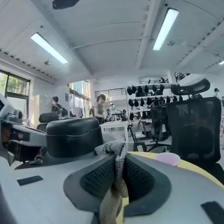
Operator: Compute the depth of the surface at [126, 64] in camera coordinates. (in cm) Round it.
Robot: About 302 centimeters.
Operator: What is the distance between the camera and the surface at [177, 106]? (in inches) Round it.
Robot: Approximately 26 inches.
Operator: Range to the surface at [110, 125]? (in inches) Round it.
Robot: Depth: 66 inches.
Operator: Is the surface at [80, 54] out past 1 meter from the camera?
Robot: yes
